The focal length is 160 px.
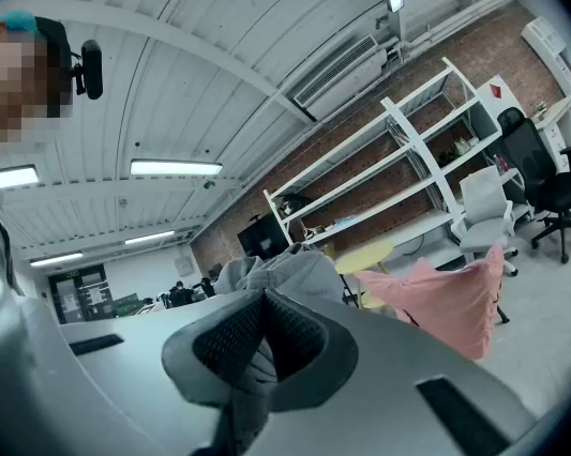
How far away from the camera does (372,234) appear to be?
2.524m

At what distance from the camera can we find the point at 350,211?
8.662ft

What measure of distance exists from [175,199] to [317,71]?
12.138 ft

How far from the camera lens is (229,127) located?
2.063 m

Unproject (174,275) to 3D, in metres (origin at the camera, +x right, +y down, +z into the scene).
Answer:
(-4.085, 1.862, 5.133)

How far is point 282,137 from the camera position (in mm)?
2981

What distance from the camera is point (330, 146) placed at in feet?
8.443

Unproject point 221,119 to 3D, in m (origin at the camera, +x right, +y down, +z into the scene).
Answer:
(-0.862, -1.496, 1.829)

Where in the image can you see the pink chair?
[449, 300]

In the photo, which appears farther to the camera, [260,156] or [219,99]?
[260,156]

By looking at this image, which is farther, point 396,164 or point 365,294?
point 396,164

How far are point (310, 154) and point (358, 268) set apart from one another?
2.218 meters

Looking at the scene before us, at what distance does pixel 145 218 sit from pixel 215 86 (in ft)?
11.757

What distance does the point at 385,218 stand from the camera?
2.372 meters

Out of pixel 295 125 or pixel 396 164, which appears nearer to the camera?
pixel 396 164

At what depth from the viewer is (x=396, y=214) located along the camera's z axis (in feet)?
7.445

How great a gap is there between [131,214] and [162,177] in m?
1.439

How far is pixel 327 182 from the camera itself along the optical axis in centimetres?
273.9
